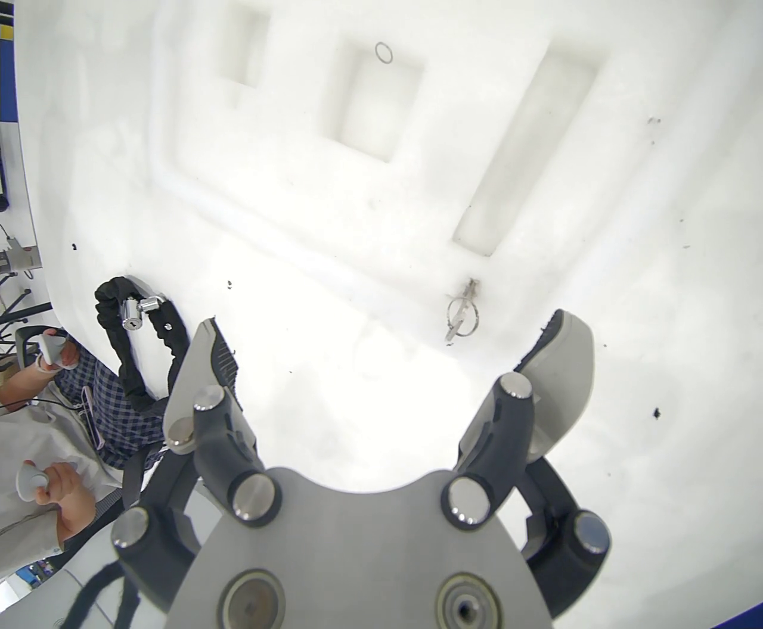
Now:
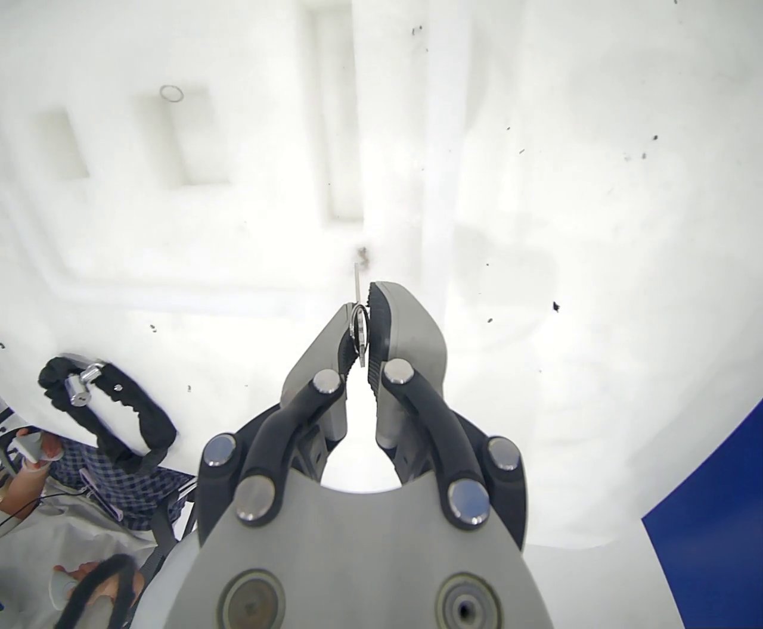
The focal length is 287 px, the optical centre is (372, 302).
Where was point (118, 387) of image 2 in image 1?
[168, 326]
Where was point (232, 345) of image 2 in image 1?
[295, 327]
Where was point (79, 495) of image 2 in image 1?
[72, 410]
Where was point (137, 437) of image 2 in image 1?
[161, 380]
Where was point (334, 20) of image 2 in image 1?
[558, 67]
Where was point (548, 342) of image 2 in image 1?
[624, 443]
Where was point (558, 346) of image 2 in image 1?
[633, 452]
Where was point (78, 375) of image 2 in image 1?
[137, 301]
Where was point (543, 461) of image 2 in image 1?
hidden
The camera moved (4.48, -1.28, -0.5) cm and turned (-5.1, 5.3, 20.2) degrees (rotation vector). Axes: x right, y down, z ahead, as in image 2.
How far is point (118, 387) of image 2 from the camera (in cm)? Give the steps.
Same point in image 1: (168, 326)
Lens distortion: too large to triangulate
Depth ≈ 31.9 cm
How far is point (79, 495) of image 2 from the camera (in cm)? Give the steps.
Same point in image 1: (72, 410)
Lens distortion: too large to triangulate
Depth ≈ 64.8 cm
